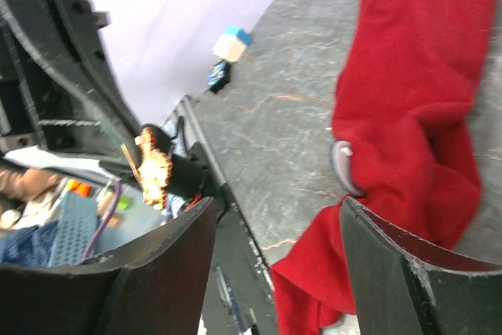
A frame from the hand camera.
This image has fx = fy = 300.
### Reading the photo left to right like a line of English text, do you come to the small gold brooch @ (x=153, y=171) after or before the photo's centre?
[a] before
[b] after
a

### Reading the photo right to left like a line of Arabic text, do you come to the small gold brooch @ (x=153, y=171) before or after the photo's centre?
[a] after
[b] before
a

